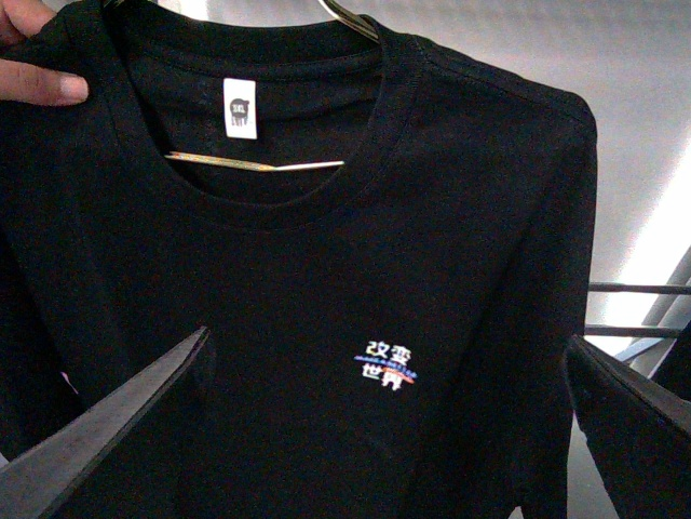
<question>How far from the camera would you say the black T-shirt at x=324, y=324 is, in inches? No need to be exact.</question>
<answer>roughly 12 inches</answer>
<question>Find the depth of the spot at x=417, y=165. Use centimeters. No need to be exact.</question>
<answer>roughly 24 centimeters</answer>
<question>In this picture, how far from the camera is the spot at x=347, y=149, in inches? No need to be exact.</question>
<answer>roughly 10 inches</answer>
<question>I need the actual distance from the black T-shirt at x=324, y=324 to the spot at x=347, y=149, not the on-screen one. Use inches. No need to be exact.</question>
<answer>roughly 5 inches</answer>
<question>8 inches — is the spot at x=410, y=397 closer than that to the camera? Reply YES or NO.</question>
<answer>NO</answer>
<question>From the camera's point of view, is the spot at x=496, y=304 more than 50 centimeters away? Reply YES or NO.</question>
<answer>NO</answer>
